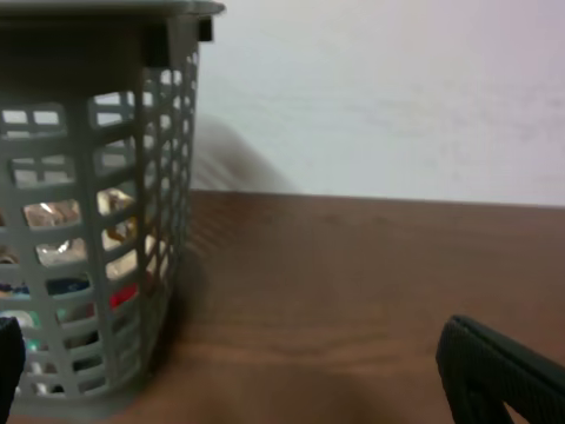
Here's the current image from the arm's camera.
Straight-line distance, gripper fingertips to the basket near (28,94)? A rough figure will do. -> 12 centimeters
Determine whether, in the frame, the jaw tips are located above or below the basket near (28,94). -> below
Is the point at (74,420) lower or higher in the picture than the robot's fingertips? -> lower
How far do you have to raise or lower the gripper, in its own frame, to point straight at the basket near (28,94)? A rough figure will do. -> up: 5 centimeters
